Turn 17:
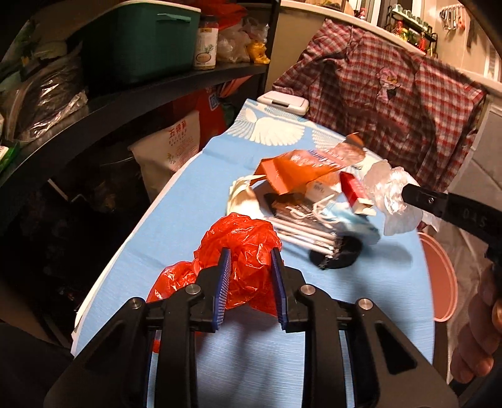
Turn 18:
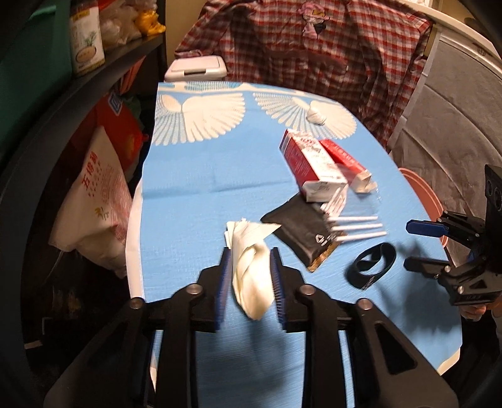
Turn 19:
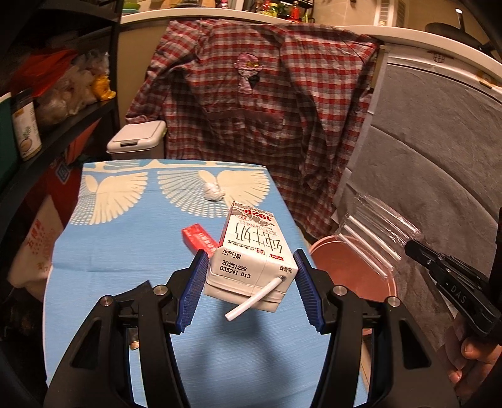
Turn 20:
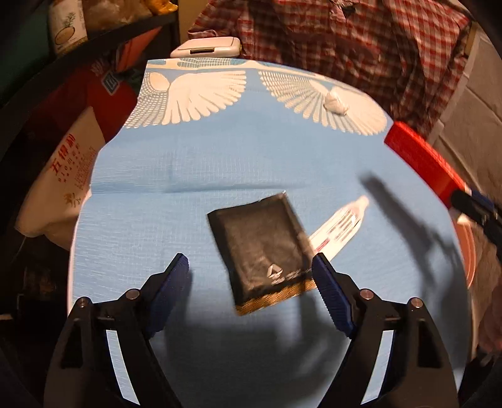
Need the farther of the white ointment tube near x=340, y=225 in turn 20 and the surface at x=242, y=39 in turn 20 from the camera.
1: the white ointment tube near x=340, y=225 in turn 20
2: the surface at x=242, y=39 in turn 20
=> 2
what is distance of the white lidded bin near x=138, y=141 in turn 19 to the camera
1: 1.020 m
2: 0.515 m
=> 2
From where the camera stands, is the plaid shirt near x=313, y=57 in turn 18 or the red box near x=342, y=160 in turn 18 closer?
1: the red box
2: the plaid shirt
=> 1
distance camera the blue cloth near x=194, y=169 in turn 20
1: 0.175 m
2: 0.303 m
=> 1
